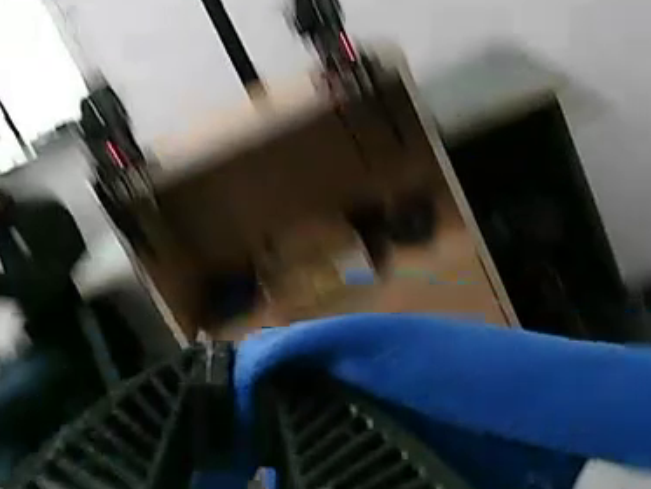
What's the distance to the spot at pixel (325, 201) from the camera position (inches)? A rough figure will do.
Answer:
63 inches
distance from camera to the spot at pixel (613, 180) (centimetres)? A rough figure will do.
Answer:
203 centimetres
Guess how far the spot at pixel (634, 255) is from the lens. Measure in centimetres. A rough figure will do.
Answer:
212 centimetres
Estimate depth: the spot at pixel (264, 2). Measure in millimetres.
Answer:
1936 millimetres
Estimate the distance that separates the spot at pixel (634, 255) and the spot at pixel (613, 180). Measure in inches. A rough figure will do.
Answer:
9 inches
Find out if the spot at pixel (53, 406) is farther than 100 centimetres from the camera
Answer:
yes
